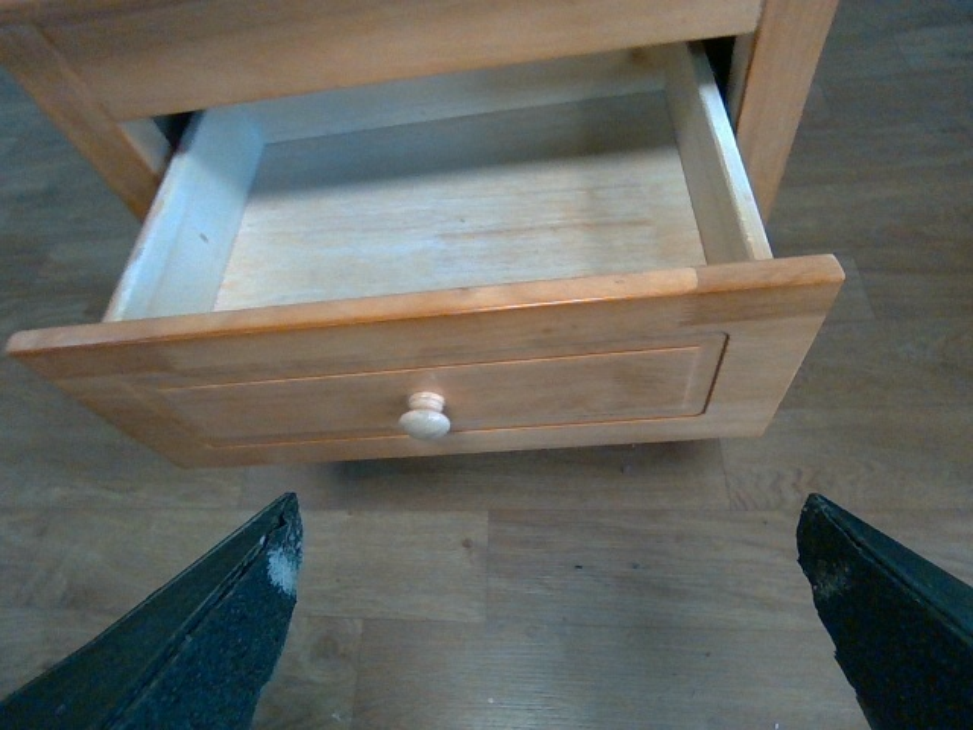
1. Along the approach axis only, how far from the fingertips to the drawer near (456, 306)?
Around 14.9 cm
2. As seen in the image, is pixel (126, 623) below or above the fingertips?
Below
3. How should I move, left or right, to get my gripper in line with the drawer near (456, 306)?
Left
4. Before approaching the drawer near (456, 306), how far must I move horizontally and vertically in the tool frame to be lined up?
Left by 2.1 cm / down by 3.0 cm
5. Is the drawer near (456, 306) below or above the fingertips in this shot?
Above
